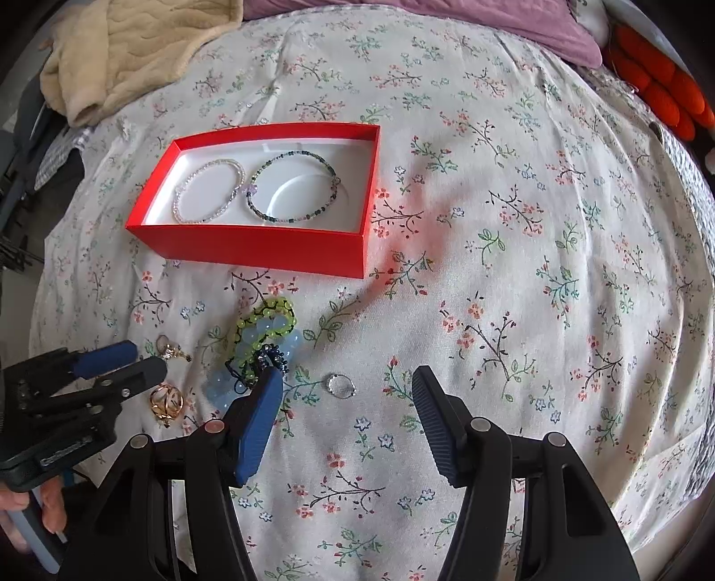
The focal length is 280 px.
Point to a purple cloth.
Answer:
(514, 21)

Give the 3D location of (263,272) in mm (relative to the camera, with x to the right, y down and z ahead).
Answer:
(-62, -21, 190)

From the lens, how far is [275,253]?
0.165 m

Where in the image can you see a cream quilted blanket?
(125,48)

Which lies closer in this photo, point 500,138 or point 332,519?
point 332,519

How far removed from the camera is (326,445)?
0.157m

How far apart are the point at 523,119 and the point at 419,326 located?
26.8 cm

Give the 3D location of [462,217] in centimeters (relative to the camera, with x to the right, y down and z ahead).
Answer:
(8.6, -6.5, 19.0)

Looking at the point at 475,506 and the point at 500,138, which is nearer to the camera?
the point at 475,506

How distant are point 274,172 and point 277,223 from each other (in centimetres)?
4.5

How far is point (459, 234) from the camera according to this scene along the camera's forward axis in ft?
0.603

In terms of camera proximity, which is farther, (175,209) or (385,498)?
(175,209)

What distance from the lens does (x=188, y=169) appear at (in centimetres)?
18.4

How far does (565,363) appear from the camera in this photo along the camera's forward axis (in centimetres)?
15.4

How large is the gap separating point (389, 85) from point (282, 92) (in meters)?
0.125

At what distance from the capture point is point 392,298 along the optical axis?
0.577ft

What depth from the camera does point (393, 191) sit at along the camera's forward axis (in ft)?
0.690

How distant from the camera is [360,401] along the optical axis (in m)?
0.166

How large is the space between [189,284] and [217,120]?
0.205 m
